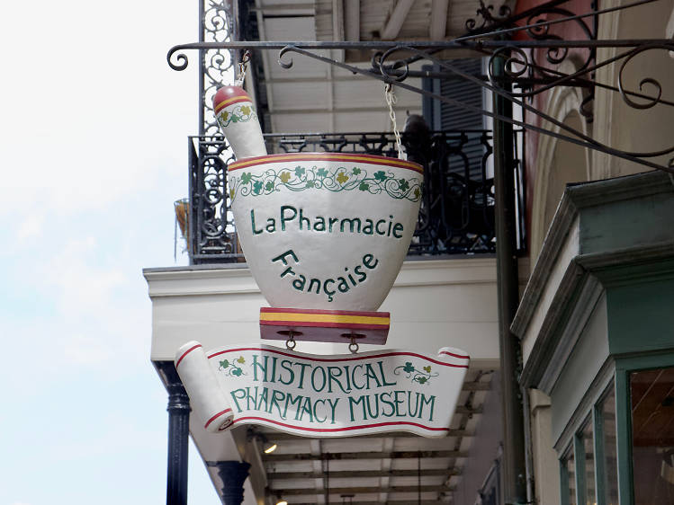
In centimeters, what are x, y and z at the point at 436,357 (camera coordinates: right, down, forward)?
(41, 43, 472)

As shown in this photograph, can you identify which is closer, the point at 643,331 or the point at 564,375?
the point at 643,331

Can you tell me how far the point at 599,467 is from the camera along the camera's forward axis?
14.1 ft

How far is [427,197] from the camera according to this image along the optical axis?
334 inches

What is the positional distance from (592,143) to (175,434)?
491 centimetres

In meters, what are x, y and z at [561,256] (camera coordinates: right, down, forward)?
(0.84, 0.02, 4.34)

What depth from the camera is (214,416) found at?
4.54 meters

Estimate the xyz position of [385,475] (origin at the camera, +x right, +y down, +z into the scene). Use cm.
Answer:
(59, 273, 1405)

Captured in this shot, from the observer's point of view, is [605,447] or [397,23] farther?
[397,23]

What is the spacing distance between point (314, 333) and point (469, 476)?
28.0ft

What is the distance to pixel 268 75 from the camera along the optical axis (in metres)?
14.7

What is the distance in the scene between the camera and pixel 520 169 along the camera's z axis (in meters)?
8.64

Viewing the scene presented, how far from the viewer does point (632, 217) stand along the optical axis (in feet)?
12.9

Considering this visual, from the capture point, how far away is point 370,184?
4.80 meters

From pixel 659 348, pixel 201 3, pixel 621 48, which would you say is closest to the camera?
pixel 659 348

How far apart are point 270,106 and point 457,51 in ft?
22.5

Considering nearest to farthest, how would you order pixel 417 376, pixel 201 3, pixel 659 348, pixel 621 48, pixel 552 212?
pixel 659 348
pixel 417 376
pixel 621 48
pixel 552 212
pixel 201 3

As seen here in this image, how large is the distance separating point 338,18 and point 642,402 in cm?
557

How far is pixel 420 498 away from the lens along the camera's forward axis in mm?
15226

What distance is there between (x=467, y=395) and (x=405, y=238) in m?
6.62

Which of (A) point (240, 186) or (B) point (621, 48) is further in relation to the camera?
(B) point (621, 48)

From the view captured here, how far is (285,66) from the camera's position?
4.50 m

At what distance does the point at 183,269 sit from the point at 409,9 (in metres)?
2.75
